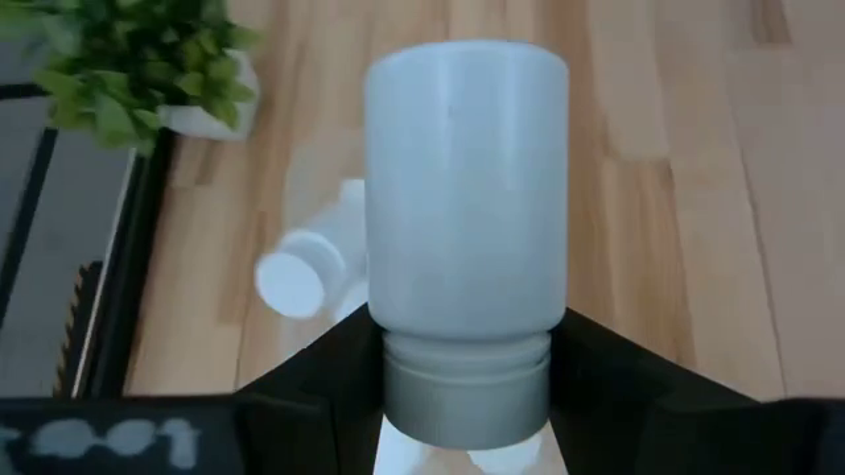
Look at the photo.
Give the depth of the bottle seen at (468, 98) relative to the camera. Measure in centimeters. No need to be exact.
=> 7 centimeters
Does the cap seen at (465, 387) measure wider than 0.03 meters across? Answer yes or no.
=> No
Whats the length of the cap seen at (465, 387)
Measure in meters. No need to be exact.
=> 0.03 meters
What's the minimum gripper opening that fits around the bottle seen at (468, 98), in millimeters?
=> 37 millimeters
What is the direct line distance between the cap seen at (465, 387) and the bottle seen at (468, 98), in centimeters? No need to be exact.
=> 5 centimeters
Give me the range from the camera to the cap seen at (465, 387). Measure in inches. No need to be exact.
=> 3 inches
